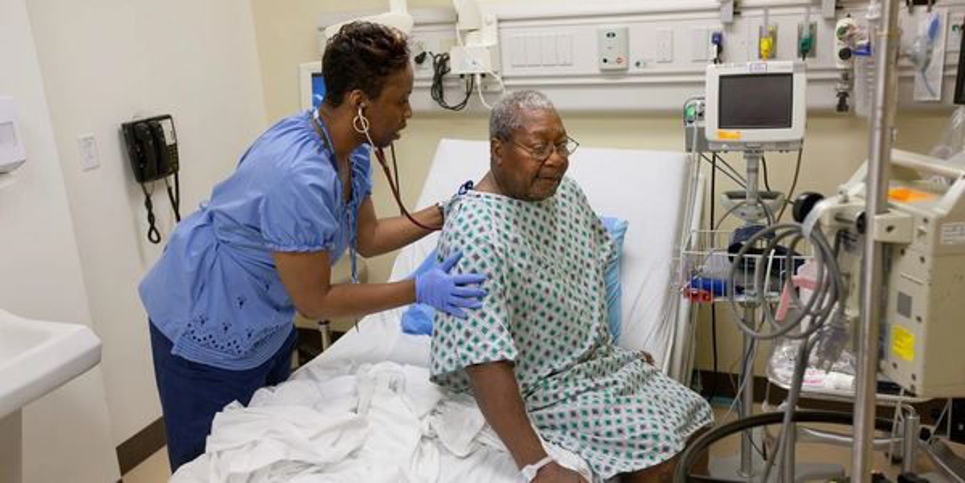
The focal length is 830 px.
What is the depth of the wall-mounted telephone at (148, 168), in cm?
256.6
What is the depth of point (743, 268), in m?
1.881
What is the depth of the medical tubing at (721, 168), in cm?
253.7
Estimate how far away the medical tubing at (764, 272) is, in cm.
102.4
